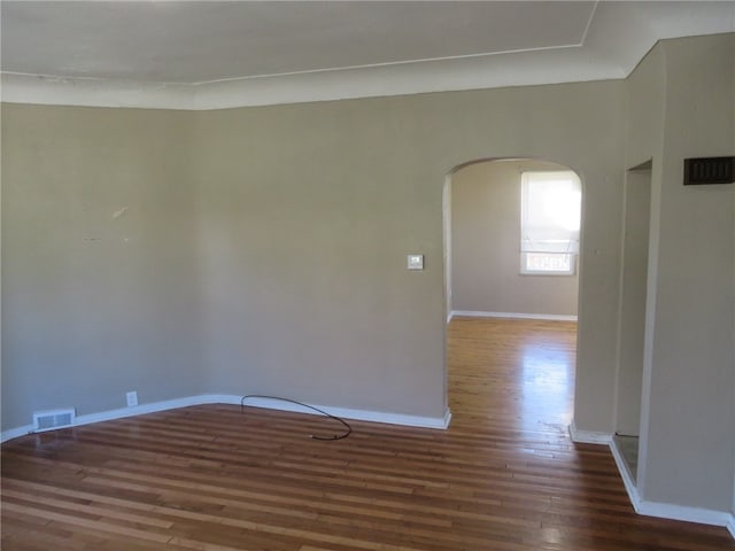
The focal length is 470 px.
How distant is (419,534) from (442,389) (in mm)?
1266

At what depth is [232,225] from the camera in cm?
383

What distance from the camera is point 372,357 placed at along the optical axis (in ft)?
11.9

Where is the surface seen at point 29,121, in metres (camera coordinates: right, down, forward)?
(-2.44, -1.12, 3.40)

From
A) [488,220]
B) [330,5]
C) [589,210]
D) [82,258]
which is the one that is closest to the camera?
[330,5]

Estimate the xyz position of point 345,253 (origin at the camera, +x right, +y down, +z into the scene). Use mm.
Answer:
(-171, -171, 3594)

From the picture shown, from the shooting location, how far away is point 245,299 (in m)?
3.90

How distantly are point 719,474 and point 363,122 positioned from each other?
297cm

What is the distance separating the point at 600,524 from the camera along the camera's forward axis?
95.4 inches

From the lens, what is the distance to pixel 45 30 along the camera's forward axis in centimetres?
249

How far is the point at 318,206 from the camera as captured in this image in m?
3.61

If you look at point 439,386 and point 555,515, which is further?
point 439,386

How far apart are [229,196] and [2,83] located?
1.66 metres

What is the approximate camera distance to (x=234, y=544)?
2324 millimetres

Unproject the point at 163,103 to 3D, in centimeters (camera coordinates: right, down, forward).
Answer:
(-158, -133, 366)

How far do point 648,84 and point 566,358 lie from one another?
11.0 ft

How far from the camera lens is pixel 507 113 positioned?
3143 mm

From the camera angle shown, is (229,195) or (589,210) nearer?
(589,210)

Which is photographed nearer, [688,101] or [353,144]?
[688,101]

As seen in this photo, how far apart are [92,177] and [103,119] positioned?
1.45ft

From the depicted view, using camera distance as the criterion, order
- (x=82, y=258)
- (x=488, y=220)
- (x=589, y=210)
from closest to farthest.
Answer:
1. (x=589, y=210)
2. (x=82, y=258)
3. (x=488, y=220)

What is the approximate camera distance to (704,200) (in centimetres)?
224

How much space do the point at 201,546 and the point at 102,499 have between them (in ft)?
2.74
